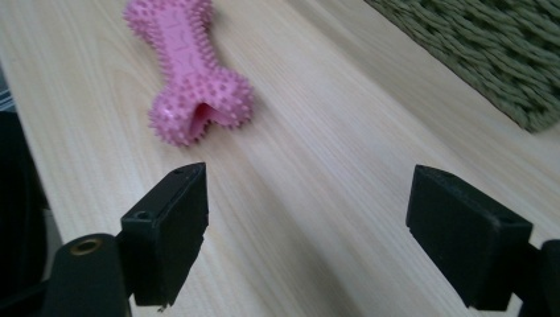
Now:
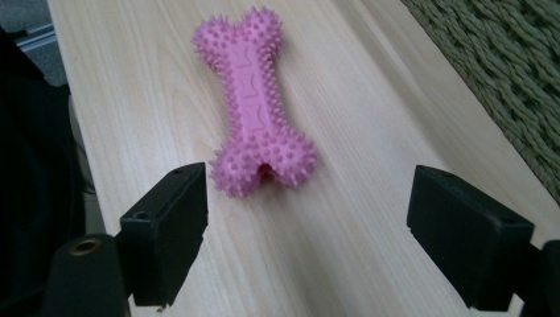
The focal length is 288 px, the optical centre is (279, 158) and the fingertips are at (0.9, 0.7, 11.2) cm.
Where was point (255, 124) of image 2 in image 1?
[188, 70]
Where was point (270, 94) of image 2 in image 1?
[200, 45]
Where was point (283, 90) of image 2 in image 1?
[219, 51]
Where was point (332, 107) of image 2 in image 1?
[267, 58]
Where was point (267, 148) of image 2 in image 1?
[201, 87]
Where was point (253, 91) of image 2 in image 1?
[183, 44]
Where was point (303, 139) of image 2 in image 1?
[234, 74]
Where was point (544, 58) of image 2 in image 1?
out of view
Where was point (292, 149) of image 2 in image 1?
[224, 83]
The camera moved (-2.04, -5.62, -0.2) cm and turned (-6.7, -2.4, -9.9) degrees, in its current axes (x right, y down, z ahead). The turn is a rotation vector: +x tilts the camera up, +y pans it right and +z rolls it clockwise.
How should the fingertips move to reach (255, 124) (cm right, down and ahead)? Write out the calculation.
Same point in image 1: (188, 70)
Lens distortion: small
With the camera's turn undone = (188, 70) rotated by (6.7, 2.4, 9.9) degrees = (217, 19)
Disparity in y = 19 - 124 = -105 px
Pixels from centre = 19 - 158 = -139 px
Depth = (focal length · move down - pixels from centre · move ahead) / disparity = (288 · (-5.62) - (-139) · (-0.2)) / (-105) = (-1618.56 - 27.8) / (-105) = -1646.36 / (-105) = 15.7 cm
Right of the camera = (x - centre x) · depth / focal length = (255 - 279) · 15.7 / 288 = -1.3 cm
Down from the camera = (y - centre y) · depth / focal length = (124 - 158) · 15.7 / 288 = -1.9 cm
From the fingertips = (right, down, depth) - fingertips = (-1.3, -1.9, 15.7) - (0.9, 0.7, 11.2) = (-2.2, -2.6, 4.5) cm
Would the fingertips close on that exact spot? no
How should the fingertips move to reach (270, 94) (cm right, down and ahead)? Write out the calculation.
Same point in image 1: (200, 45)
Lens distortion: small
With the camera's turn undone = (200, 45) rotated by (6.7, 2.4, 9.9) degrees = (233, -6)
Disparity in y = -6 - 94 = -100 px
Pixels from centre = -6 - 158 = -164 px
Depth = (focal length · move down - pixels from centre · move ahead) / disparity = (288 · (-5.62) - (-164) · (-0.2)) / (-100) = (-1618.56 - 32.8) / (-100) = -1651.36 / (-100) = 16.5 cm
Right of the camera = (x - centre x) · depth / focal length = (270 - 279) · 16.5 / 288 = -0.5 cm
Down from the camera = (y - centre y) · depth / focal length = (94 - 158) · 16.5 / 288 = -3.7 cm
From the fingertips = (right, down, depth) - fingertips = (-0.5, -3.7, 16.5) - (0.9, 0.7, 11.2) = (-1.4, -4.4, 5.3) cm
Would the fingertips close on that exact spot? no
